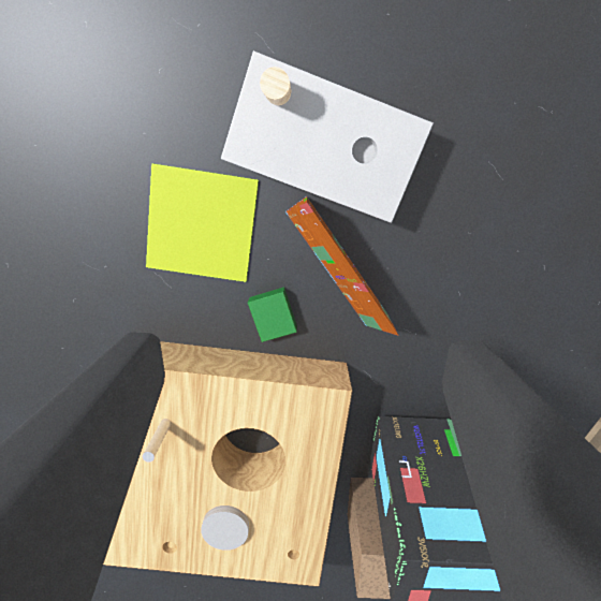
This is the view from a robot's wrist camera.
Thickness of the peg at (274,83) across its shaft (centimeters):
1.5
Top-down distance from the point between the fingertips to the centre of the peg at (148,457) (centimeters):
15.9
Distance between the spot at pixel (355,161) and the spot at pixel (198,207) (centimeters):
11.1
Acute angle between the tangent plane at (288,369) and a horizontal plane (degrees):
90
